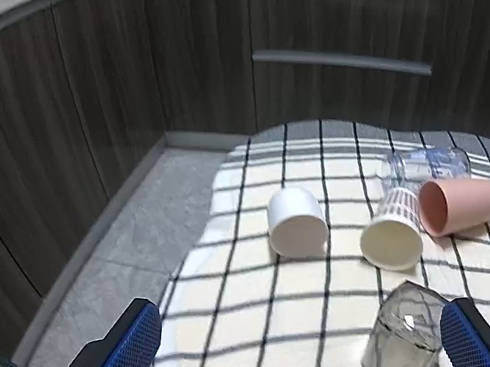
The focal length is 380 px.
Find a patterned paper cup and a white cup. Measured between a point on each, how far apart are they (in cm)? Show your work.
Patterned paper cup: at (392, 235), depth: about 41.5 cm
White cup: at (296, 222), depth: about 42.0 cm
Difference in the image plane: about 10.9 cm
Depth difference = 42.0 - 41.5 = 0.5 cm
Straight-line distance = sqrt(difference in the image plane^2 + depth difference^2) = sqrt(10.9^2 + 0.5^2) = 10.9 cm
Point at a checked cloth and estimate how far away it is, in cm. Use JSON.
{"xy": [305, 347], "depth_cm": 36.2}
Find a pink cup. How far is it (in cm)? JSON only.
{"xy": [458, 205], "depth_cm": 44.3}
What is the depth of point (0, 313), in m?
0.647
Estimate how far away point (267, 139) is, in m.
0.664
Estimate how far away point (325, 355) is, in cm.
35.5
